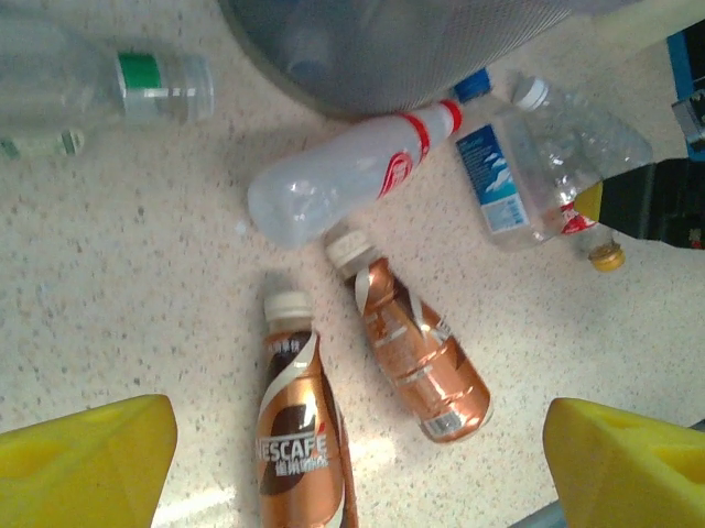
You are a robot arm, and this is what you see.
Are the gripper's fingertips right or left of the blue-labelled bottle from this viewpoint?
A) left
B) right
-> A
Which way should the gripper move sideways to get away from the red cap @ [455, 113], left or right?
A) left
B) right
-> A
Should the gripper be moved down or up in the picture so that it moves away from the red cap @ [455, 113]?
A) up
B) down
-> B
